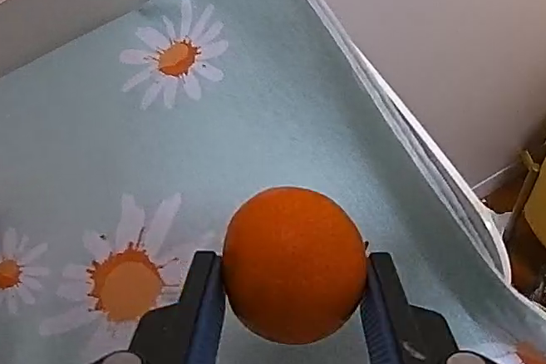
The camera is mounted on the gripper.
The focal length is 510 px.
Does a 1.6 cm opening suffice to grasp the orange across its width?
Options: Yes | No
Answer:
No
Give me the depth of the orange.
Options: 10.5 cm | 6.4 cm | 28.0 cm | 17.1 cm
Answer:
10.5 cm
